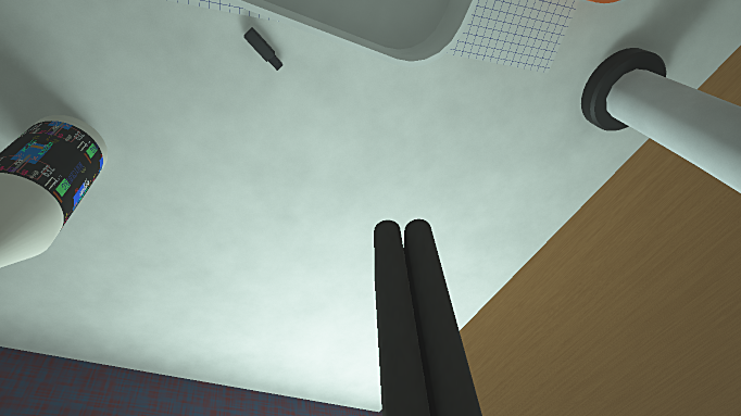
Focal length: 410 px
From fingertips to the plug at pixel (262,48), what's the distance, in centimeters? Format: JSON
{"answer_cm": 33}
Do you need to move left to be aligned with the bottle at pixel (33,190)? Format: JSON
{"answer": true}
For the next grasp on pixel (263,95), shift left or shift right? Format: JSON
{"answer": "left"}
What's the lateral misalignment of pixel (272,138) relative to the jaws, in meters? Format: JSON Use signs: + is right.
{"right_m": -0.10}
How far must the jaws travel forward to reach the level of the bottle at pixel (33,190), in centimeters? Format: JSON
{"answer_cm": 18}
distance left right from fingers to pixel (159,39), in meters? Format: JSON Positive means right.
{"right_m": -0.18}
